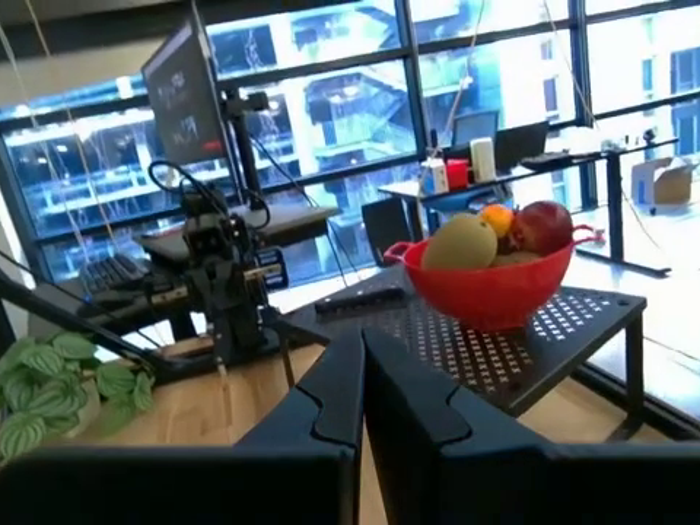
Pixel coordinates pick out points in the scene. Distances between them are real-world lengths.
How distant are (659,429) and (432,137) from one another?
3.810 meters

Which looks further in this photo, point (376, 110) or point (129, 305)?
point (376, 110)

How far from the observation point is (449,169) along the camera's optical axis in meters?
2.487

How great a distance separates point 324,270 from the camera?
403.6cm

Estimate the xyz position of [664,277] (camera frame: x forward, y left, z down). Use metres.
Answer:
(2.901, -1.860, 0.091)

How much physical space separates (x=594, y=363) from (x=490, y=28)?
13.825 feet

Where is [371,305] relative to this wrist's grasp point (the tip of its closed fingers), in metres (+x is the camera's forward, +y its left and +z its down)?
(0.447, -0.019, 0.031)

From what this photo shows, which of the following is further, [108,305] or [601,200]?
[601,200]

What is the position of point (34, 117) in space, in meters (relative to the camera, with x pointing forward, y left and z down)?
(3.285, 2.292, -1.053)

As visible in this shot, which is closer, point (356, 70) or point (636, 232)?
point (636, 232)

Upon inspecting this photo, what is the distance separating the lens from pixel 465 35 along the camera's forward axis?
406.6 centimetres

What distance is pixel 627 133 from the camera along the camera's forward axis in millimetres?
3014

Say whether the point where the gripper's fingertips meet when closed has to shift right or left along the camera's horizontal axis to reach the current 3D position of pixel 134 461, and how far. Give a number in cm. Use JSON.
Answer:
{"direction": "left", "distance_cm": 2.0}

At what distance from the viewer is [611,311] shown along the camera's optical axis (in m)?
0.431

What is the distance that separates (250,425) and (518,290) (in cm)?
39.1

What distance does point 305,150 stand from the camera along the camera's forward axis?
393.3 centimetres

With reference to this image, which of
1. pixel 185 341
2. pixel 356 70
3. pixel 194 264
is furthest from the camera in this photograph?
pixel 356 70

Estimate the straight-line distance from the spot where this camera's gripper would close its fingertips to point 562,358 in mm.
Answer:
310

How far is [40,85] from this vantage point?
3.284 metres

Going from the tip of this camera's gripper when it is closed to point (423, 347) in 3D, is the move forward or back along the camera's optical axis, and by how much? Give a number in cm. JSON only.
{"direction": "forward", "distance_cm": 32.1}

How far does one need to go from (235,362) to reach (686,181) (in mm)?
4768

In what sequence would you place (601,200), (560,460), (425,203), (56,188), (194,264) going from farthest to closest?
(601,200) → (56,188) → (425,203) → (194,264) → (560,460)

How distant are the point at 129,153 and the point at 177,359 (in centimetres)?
320.8

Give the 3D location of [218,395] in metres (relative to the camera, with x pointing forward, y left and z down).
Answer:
(0.695, 0.197, 0.199)

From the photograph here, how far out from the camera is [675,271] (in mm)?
2958

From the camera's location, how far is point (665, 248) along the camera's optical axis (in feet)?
10.910

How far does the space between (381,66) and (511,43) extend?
1182 mm
